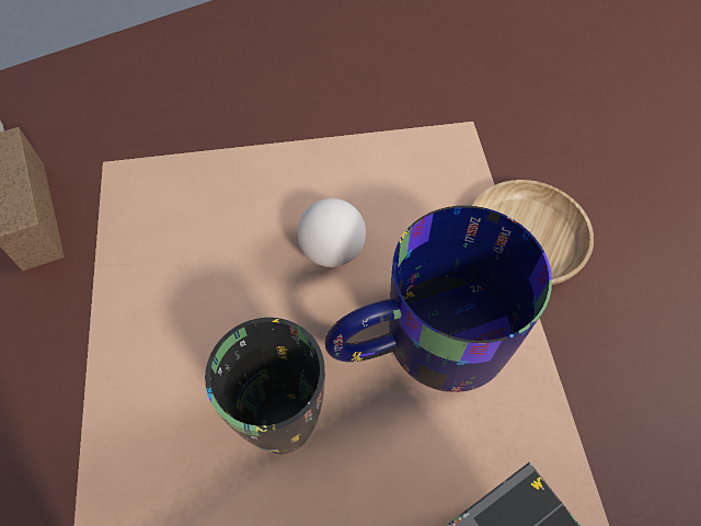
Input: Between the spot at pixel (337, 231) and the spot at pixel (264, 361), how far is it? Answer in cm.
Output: 8.4 cm
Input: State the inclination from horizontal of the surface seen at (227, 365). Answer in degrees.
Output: 86 degrees
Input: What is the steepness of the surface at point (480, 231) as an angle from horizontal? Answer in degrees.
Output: 89 degrees
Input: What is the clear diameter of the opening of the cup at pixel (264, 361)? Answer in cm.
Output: 4.5 cm
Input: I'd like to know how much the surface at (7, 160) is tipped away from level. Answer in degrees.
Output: 0 degrees
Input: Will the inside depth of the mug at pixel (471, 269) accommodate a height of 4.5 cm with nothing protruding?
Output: yes
